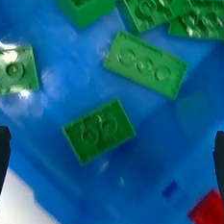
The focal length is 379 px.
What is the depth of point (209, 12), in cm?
29.7
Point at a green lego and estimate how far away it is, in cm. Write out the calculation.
Location: (144, 63)
Opposite edges: (110, 47), (182, 81)
Apparent size = √((182 − 110)² + (81 − 47)²) = 80 px
True size ≈ 6.4 cm
Depth = focal length × true size / apparent size = 379 × 6.4 / 80 = 30.3 cm
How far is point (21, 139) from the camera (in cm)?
28.2
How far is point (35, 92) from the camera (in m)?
0.291
